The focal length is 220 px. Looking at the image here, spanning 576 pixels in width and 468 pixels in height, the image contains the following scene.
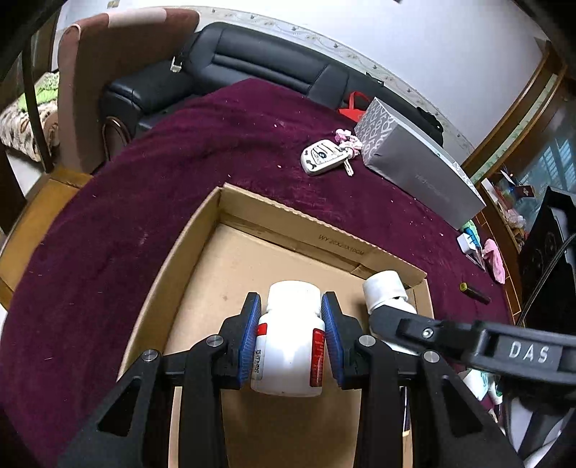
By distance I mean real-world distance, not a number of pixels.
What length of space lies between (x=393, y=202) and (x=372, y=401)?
0.314m

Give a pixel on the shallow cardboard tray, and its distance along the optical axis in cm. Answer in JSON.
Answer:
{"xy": [201, 230], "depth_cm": 13.2}

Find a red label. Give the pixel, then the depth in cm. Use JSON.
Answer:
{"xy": [317, 358], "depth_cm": 8.4}

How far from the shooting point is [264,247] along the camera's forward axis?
0.167 m

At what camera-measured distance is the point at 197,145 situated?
0.188m

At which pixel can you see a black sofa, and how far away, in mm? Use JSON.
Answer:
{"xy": [252, 64], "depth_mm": 908}

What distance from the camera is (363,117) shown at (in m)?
0.395

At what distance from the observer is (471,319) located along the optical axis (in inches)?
9.95

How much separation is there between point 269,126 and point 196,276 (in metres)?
0.228

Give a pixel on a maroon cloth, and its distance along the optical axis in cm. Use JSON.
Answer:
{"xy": [144, 187], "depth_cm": 14.2}

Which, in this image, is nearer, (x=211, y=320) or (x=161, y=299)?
(x=161, y=299)

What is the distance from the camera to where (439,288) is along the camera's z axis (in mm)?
248

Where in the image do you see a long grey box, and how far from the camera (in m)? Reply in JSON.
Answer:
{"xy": [417, 169], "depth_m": 0.309}

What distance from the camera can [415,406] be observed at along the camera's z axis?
0.164 feet

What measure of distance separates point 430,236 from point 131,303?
1.278 feet

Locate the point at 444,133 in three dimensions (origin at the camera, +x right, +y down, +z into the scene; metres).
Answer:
(1.199, -0.852, 1.245)

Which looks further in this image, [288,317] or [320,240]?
[320,240]

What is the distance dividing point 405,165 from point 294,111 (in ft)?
0.711

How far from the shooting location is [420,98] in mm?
1099

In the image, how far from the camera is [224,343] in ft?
0.238

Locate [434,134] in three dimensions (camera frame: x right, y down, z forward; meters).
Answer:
(0.985, -0.740, 1.130)

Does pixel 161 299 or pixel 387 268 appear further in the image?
pixel 387 268
